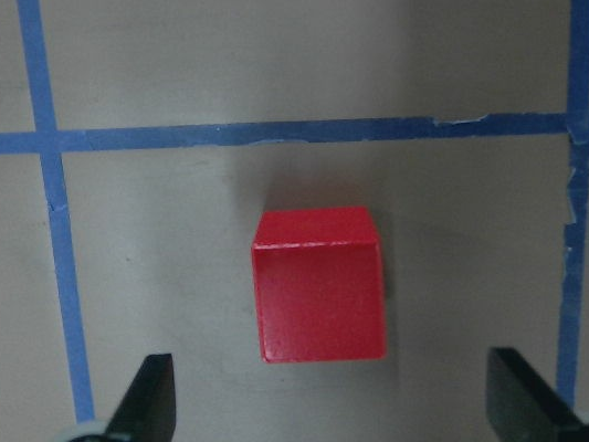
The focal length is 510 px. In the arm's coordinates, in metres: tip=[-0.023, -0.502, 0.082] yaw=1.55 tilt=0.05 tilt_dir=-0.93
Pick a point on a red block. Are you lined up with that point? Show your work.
Red block: pixel (317, 260)
Where the gripper would land: (324, 320)
Error right in the image ≈ -0.002 m
Error up in the image ≈ 0.024 m
Image right, in the arm's axes = (cos(yaw), sin(yaw)) = (cos(1.55), sin(1.55)) = (0.021, 1.000)
Image up, in the arm's axes = (-sin(yaw), cos(yaw)) = (-1.000, 0.021)
Move = error right × image right + error up × image up = -0.002 × (0.021, 1.000) + 0.024 × (-1.000, 0.021) = (-0.024, -0.001) m
New position = tip + move = (-0.023, -0.502) + (-0.024, -0.001) = (-0.047, -0.503) m
Length of the move = √((-0.024)² + (-0.001)²) = 0.024 m
Lined up (within 0.02 m)? 0.024 ≥ 0.02, so no
